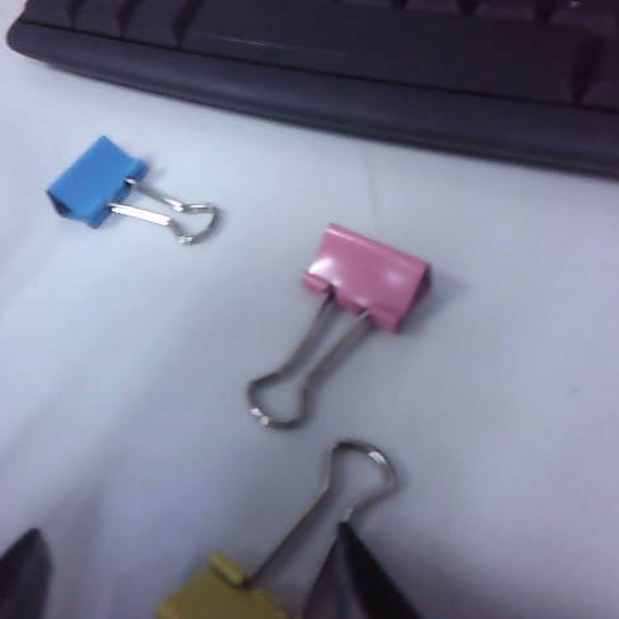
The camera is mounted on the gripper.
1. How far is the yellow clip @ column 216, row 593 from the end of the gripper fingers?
16 millimetres
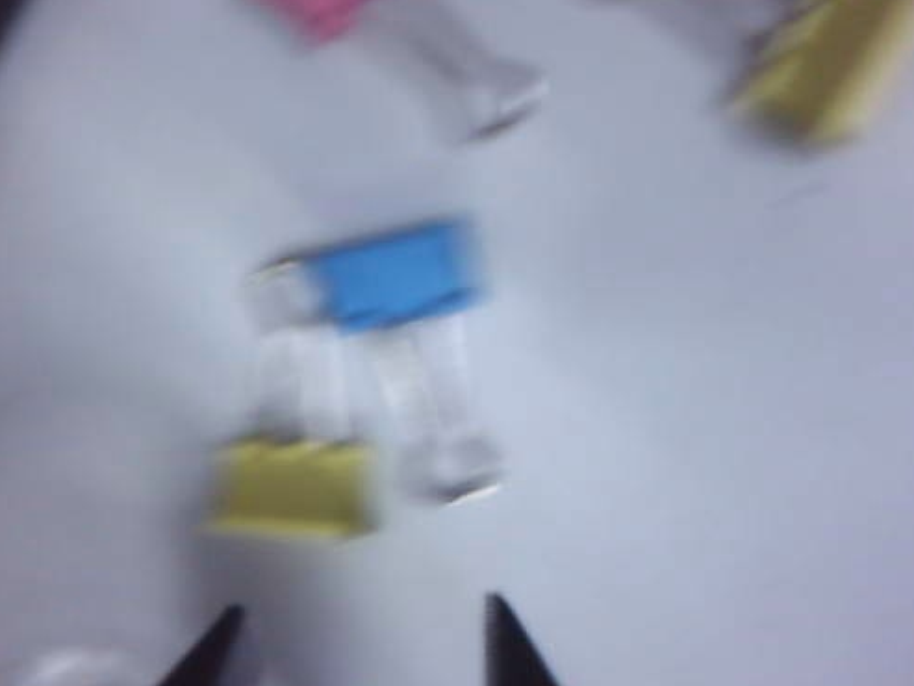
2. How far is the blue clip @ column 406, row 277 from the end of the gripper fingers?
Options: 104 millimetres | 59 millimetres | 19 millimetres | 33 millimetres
59 millimetres
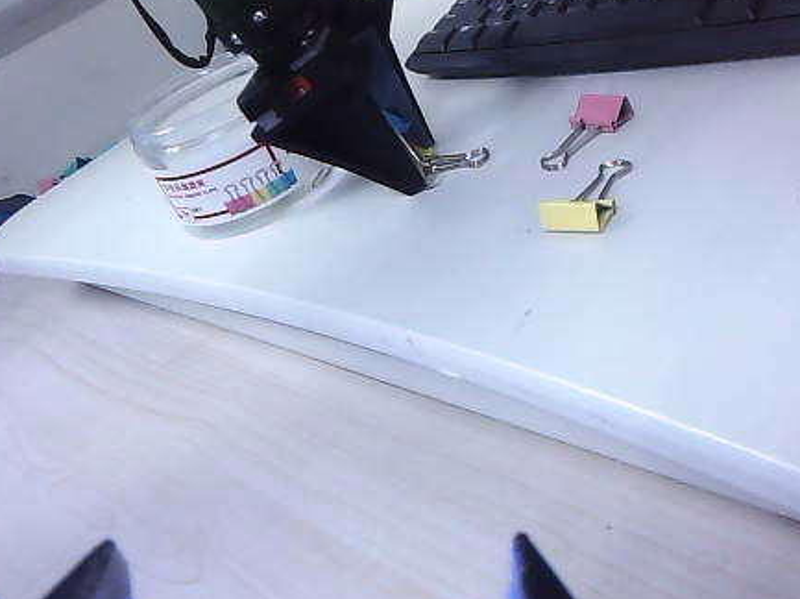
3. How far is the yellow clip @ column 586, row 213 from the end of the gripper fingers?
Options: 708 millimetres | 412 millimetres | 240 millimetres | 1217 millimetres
240 millimetres
